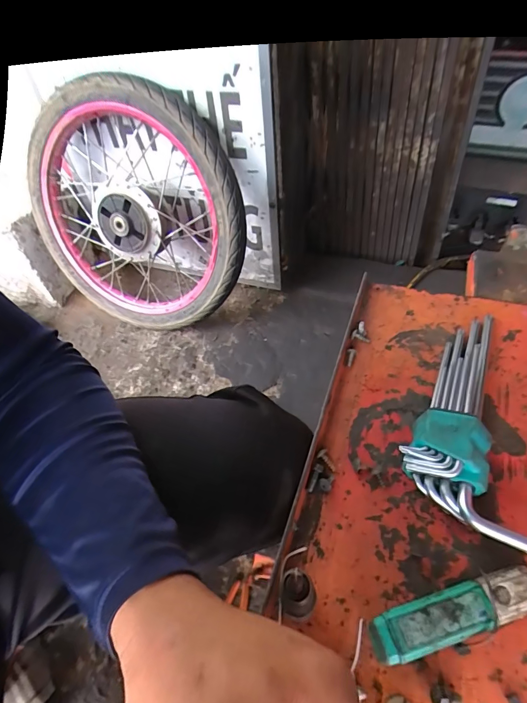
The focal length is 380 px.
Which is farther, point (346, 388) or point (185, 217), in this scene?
point (185, 217)

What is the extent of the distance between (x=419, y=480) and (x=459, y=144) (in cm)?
99.7

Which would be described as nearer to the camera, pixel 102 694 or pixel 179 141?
pixel 102 694

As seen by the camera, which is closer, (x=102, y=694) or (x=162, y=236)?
(x=102, y=694)

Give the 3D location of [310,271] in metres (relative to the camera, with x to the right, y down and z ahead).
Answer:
(0.140, -0.238, 1.122)

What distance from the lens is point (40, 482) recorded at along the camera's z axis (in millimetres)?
237

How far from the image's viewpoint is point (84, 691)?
1.811 ft

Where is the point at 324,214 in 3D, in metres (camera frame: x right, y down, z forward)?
(0.175, -0.393, 1.076)

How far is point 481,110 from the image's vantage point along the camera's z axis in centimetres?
90.3

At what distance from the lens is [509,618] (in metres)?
0.215

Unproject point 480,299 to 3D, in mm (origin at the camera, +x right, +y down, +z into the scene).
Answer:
(231, -56, 397)

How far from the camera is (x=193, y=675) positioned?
0.138 meters

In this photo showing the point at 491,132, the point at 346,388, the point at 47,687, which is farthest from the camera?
the point at 491,132

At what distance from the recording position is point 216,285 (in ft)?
2.717

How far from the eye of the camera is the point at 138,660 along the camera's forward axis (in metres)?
0.148

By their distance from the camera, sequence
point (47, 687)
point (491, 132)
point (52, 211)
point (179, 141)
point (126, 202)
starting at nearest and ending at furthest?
point (47, 687)
point (179, 141)
point (126, 202)
point (52, 211)
point (491, 132)

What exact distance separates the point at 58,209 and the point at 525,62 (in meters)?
1.151

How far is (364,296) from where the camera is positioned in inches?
16.25

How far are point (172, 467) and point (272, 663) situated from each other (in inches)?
6.64

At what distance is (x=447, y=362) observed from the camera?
337mm

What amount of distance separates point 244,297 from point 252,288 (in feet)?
0.114

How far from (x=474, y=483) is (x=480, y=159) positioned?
3.634ft

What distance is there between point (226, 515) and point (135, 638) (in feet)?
0.406
